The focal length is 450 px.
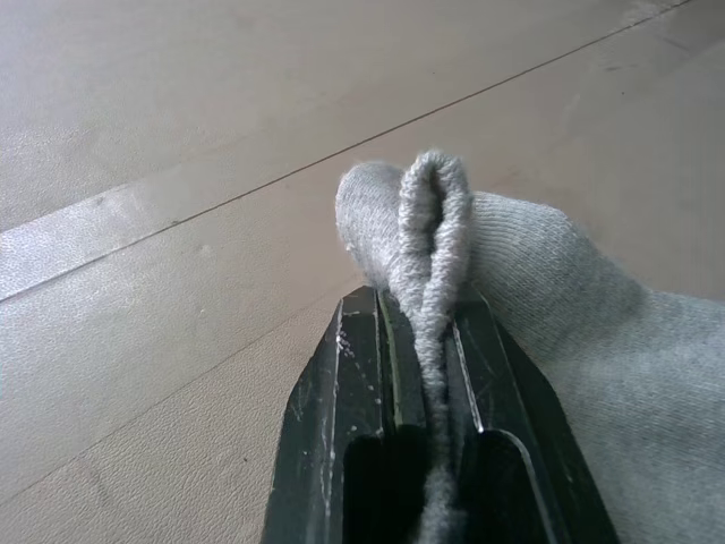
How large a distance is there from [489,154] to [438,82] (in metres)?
0.038

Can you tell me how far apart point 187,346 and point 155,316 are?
11mm

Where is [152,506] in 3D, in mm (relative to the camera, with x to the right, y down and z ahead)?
(-38, 43, 79)

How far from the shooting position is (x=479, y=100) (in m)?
0.154

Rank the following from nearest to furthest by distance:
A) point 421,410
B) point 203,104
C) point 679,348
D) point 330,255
point 421,410
point 679,348
point 330,255
point 203,104

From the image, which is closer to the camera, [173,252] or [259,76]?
[173,252]

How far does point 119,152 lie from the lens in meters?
0.127

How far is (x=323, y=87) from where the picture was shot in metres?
0.151

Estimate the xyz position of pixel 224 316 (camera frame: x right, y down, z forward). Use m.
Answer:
(-0.032, 0.011, 0.100)

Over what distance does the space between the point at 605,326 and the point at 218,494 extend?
0.082 meters

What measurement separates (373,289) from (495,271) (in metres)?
0.024

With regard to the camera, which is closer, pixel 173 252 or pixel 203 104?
pixel 173 252

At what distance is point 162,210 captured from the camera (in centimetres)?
11.7

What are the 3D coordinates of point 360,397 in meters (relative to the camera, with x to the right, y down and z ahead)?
(-0.001, 0.017, 0.060)

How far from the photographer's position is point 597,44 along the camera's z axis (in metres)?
0.186

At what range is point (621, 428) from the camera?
0.266ft

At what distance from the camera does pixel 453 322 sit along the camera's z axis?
71mm

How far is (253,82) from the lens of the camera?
0.492ft

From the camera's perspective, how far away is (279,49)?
16.3cm

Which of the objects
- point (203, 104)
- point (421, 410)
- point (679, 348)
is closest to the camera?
point (421, 410)

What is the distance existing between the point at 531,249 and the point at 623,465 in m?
0.042
